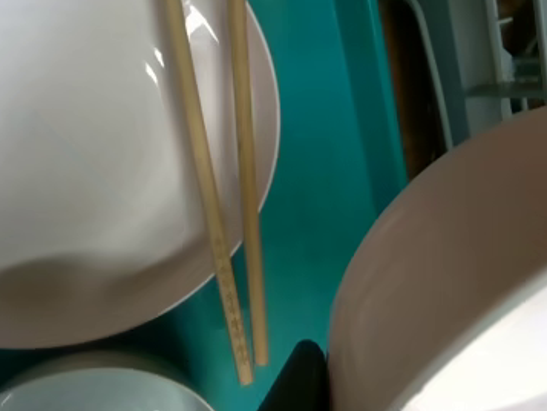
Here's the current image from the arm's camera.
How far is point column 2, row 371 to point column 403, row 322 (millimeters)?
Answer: Roughly 227 mm.
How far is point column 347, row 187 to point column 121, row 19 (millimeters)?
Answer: Roughly 132 mm.
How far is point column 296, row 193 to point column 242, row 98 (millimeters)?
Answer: Roughly 64 mm.
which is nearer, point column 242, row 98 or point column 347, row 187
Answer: Point column 242, row 98 is closer to the camera.
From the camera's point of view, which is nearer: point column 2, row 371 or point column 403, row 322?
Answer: It looks like point column 403, row 322 is nearer.
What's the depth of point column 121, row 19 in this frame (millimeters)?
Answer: It's about 212 mm away.
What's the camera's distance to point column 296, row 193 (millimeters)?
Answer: Looks like 254 mm.
